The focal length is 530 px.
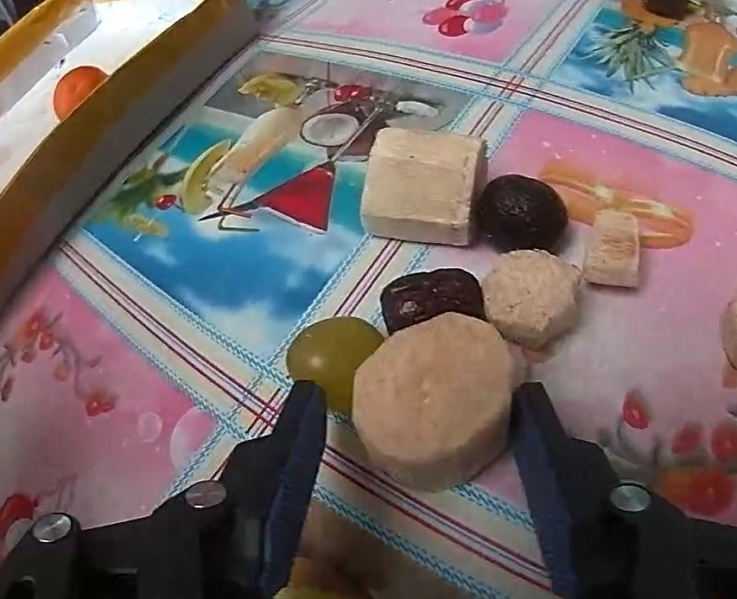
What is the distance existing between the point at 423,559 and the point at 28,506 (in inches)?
5.06

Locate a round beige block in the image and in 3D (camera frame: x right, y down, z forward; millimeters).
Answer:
(430, 417), at (12, 24, 106)

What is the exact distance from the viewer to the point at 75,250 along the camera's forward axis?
0.657ft

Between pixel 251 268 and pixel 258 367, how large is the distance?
0.037 metres

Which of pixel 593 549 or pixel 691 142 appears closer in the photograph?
pixel 593 549

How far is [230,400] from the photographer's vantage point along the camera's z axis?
0.148 metres

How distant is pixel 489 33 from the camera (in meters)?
0.213

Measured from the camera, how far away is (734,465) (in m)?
0.104

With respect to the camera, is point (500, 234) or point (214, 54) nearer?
point (500, 234)

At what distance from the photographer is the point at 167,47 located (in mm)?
209

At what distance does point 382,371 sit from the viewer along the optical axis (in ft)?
0.368

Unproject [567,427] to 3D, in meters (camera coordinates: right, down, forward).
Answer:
(0.048, 0.032, 0.122)

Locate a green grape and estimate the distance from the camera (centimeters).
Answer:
(331,356), 12.6 centimeters

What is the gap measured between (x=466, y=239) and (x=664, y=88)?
0.113m

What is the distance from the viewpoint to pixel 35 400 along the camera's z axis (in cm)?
16.3

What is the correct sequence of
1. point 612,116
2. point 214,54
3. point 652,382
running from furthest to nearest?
1. point 214,54
2. point 612,116
3. point 652,382

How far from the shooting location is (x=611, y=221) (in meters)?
0.127

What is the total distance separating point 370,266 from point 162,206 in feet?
0.315

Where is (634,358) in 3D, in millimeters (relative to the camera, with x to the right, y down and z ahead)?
(69, 16, 126)
